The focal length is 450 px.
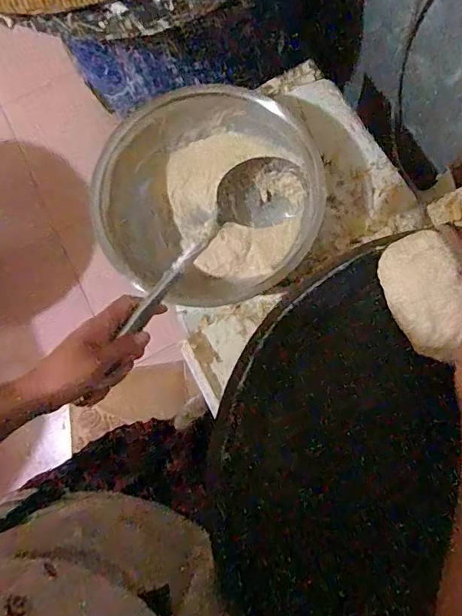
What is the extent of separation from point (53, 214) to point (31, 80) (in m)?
0.512

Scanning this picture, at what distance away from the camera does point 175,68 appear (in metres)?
0.909

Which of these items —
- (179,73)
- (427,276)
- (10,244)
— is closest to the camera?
(427,276)

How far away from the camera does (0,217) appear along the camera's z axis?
1675mm

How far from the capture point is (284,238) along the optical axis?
2.593ft

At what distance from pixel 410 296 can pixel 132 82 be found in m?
0.783

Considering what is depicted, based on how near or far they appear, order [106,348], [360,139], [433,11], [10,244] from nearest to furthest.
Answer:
[106,348]
[433,11]
[360,139]
[10,244]

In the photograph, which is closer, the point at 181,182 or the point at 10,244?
the point at 181,182

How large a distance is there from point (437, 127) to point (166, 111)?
1.742 feet

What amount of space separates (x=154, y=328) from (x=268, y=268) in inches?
25.86

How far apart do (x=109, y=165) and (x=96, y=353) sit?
0.429 metres

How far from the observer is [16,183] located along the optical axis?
1.639 metres

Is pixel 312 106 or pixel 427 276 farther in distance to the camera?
pixel 312 106

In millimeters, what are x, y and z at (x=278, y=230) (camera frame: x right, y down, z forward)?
(90, -140, 790)

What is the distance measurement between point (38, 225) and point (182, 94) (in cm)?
106.9

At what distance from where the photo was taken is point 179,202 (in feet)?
2.849

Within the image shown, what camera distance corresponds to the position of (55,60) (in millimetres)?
1660

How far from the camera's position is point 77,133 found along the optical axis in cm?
182.9

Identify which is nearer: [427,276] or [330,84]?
[427,276]

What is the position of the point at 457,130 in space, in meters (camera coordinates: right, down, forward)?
(0.433, -0.338, 0.765)

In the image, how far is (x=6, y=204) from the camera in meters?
1.663

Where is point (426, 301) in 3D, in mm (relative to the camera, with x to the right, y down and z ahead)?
(208, -6, 445)

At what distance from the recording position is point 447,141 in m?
0.811
